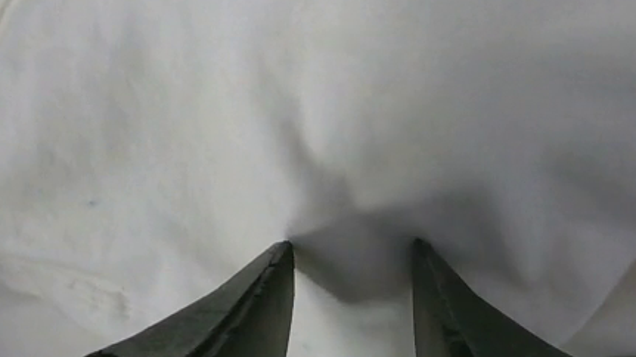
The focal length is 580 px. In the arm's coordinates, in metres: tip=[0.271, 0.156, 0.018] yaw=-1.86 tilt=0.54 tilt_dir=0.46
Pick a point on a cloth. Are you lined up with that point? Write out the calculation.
Cloth: pixel (496, 49)
Spot straight below the gripper: (351, 259)
Gap right in the picture ≈ 0.031 m
Gap up in the picture ≈ 0.057 m
Picture right, in the arm's axes = (cos(yaw), sin(yaw)) = (cos(-1.86), sin(-1.86)) = (-0.285, -0.958)
Picture up, in the arm's axes = (-sin(yaw), cos(yaw)) = (0.958, -0.285)
Move = gap right · picture right + gap up · picture up = 0.031 · (-0.285, -0.958) + 0.057 · (0.958, -0.285) = (0.046, -0.046) m
Target = tip + move = (0.271, 0.156) + (0.046, -0.046) = (0.317, 0.110) m
Distance to move = √(0.046² + (-0.046)²) = 0.065 m
Lined up (within 0.02 m)? 0.065 ≥ 0.02, so no
